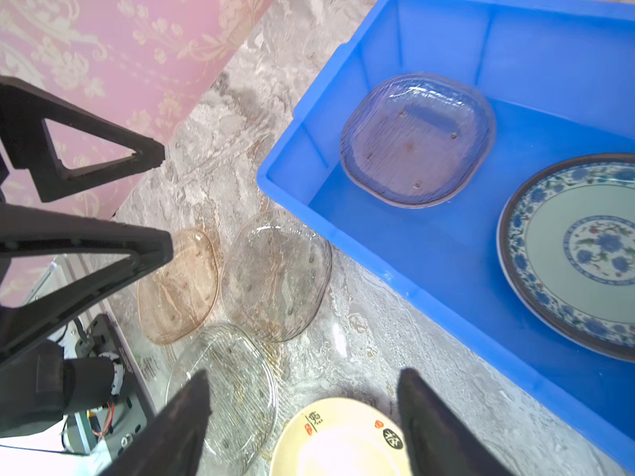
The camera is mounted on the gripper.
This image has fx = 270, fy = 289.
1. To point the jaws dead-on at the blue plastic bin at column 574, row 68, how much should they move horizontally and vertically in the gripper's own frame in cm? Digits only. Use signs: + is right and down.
(+22.7, -10.4)
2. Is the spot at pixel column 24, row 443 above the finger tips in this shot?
no
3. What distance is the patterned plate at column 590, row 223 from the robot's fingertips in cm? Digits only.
27.8
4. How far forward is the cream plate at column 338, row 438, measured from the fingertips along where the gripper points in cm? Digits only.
8.8
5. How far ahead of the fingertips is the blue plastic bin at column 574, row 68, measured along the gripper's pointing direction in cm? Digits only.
19.7
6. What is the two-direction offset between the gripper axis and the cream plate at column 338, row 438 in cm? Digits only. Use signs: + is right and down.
(+3.6, +19.6)
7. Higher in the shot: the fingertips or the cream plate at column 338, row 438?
the fingertips
